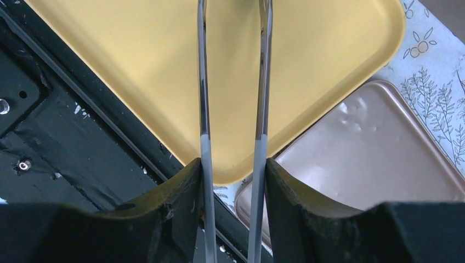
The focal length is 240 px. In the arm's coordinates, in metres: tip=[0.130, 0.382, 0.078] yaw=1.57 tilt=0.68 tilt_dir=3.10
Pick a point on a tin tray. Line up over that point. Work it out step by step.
Tin tray: at (131, 38)
Where the gripper would land: (232, 139)
Gap right in the image: about -0.083 m
Gap up in the image: about 0.088 m
Image right, in the arm's axes = (cos(yaw), sin(yaw)) = (cos(1.57), sin(1.57)) = (0.001, 1.000)
Image up, in the arm's axes = (-sin(yaw), cos(yaw)) = (-1.000, 0.001)
Move = gap right * image right + gap up * image up = -0.083 * (0.001, 1.000) + 0.088 * (-1.000, 0.001) = (-0.088, -0.083) m
Goal = tip + move = (0.130, 0.382) + (-0.088, -0.083) = (0.042, 0.299) m
Length of the move = sqrt((-0.088)^2 + (-0.083)^2) = 0.121 m
Lined up before moving (within 0.02 m)? 0.121 >= 0.02, so no
